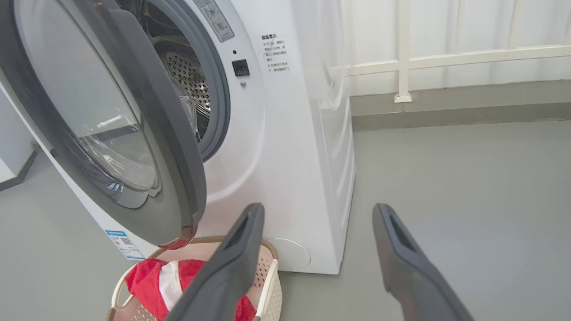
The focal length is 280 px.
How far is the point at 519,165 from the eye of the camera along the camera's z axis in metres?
0.75

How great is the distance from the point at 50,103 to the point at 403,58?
101.2cm

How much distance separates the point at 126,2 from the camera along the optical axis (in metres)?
0.40

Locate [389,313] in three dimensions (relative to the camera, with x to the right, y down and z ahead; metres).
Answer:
(0.186, 0.274, 0.481)

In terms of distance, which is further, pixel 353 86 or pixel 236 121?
pixel 353 86

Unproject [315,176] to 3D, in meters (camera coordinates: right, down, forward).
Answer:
(0.048, 0.025, 0.437)

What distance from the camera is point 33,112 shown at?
49.7 cm

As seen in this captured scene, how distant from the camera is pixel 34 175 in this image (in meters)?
1.53

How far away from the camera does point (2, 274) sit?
0.85 metres

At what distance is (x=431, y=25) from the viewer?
3.182 feet

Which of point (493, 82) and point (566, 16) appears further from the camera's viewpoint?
point (493, 82)

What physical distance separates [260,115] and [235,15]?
135 mm

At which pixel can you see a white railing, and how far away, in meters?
[488,56], 0.929 meters

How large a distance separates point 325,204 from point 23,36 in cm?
53.3

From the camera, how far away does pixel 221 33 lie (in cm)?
38.1

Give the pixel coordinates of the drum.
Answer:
(182, 86)

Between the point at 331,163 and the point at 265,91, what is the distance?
0.601ft

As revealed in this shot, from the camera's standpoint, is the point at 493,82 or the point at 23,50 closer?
the point at 23,50

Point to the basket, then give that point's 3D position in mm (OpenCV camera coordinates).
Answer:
(269,293), at (-24, 210, 445)

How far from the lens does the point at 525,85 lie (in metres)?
1.00
